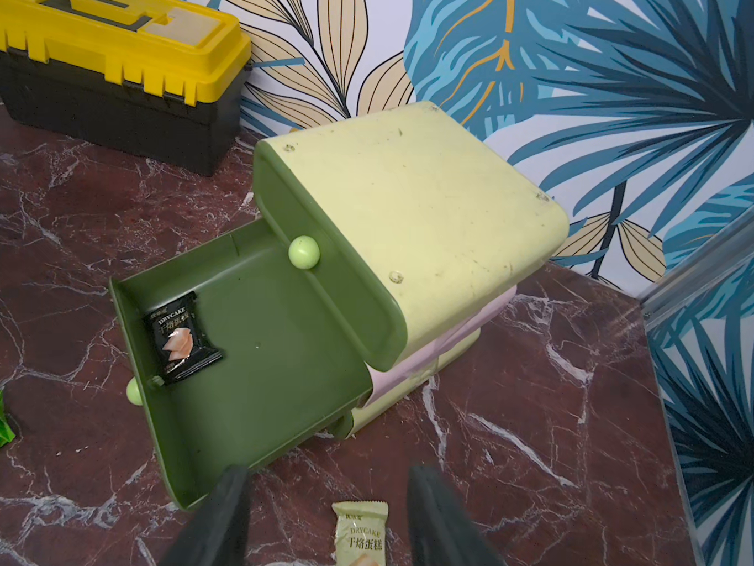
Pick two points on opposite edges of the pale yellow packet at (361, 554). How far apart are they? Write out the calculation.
Actual size ~ 4.5 cm
Edges: (335, 554), (385, 554)
Apparent size = 385 - 335 = 50 px
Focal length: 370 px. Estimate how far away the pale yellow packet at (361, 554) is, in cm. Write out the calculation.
Distance = focal length * actual size / apparent size = 370 * 4.5 / 50 = 33.3 cm
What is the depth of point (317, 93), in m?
0.629
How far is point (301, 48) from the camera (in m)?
0.593
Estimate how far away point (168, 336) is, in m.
0.351
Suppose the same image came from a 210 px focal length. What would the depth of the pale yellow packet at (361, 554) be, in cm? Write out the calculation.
Distance = focal length * actual size / apparent size = 210 * 4.5 / 50 = 18.9 cm
